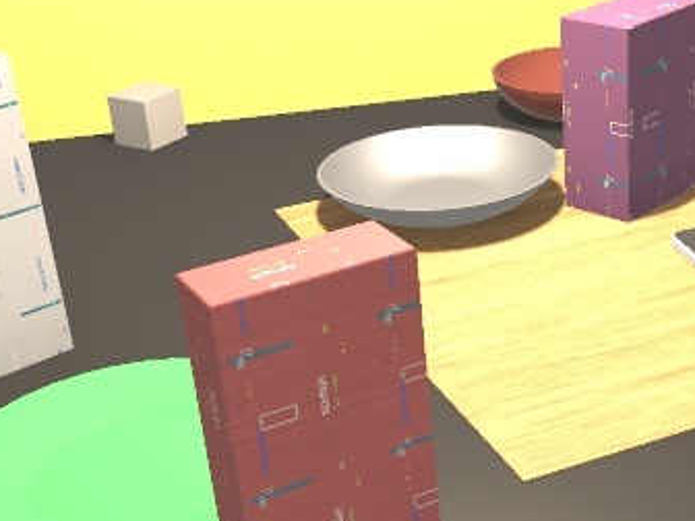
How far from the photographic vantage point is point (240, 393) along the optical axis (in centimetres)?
55.6

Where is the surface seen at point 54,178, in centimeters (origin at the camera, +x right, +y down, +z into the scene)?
(-24.5, -6.8, 120.8)

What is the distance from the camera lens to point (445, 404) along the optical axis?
79.3 cm

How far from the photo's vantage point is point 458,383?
31.93 inches

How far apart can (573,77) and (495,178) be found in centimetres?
12.9

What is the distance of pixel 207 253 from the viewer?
1031 mm

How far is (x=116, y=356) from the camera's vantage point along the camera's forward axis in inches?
35.11

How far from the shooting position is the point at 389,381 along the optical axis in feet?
1.924

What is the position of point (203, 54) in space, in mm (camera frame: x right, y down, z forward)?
(-135, -195, 1346)

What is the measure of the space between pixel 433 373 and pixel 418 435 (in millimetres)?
224

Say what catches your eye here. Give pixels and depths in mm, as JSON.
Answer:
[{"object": "plate", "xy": [85, 472], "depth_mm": 760}]

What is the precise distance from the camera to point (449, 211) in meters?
0.976

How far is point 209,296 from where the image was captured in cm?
54.6
